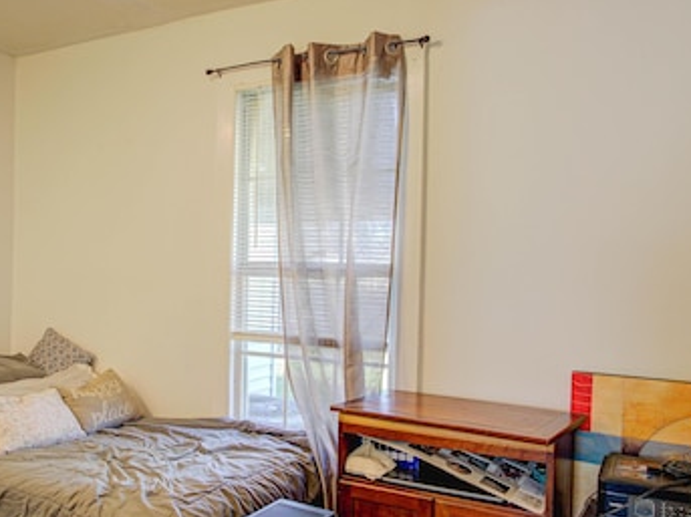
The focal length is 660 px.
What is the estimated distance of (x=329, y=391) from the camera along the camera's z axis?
2.91 m

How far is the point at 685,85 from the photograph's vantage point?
251 cm

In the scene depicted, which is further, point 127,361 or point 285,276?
point 127,361

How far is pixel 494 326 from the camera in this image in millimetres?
2745

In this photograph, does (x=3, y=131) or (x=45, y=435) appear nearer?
(x=45, y=435)

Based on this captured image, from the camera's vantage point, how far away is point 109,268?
11.9ft

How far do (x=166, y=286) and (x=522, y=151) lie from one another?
6.23 ft

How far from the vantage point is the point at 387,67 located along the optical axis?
9.45 feet

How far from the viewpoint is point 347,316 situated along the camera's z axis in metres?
2.84

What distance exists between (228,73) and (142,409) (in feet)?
6.04

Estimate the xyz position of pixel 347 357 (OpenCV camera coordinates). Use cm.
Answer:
(0, 42, 284)

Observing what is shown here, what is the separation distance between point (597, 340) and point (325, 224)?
46.4 inches

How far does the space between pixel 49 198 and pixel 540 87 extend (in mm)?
2796

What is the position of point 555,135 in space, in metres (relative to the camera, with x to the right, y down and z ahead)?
(0.79, -0.47, 2.69)

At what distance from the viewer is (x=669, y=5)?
255 centimetres

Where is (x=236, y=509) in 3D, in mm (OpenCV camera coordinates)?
(-391, 899, 2292)

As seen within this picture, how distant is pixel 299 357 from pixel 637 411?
4.40 feet

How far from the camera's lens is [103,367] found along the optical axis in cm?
363

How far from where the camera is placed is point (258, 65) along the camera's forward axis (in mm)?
3221

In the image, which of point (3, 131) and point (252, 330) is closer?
point (252, 330)

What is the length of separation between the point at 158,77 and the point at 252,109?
0.64 m
